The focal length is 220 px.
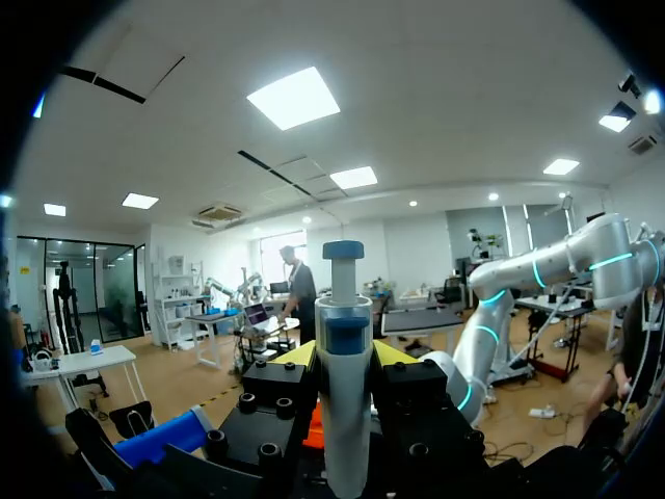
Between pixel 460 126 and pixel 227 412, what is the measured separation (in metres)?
3.748

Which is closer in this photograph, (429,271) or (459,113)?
(459,113)

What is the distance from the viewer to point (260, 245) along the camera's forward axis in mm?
6120

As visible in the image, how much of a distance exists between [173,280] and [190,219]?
4.340 feet

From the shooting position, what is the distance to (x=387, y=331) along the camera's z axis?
68.62 inches

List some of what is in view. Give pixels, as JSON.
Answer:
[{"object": "pipette", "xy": [343, 417]}]

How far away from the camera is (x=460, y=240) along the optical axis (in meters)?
4.807

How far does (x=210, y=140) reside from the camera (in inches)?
65.79

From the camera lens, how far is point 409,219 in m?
5.108

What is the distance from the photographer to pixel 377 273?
17.090ft

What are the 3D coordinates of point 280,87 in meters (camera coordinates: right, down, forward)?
(-0.463, -1.256, 1.192)

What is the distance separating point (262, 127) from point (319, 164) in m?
1.046

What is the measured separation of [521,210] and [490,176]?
256.3 centimetres

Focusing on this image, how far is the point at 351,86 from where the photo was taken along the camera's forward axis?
4.400ft

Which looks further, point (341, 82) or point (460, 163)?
point (460, 163)

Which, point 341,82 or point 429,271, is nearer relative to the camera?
point 341,82

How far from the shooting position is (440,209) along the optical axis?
474.3 cm

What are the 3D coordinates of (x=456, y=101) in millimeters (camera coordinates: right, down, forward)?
(1021, -1440, 1414)
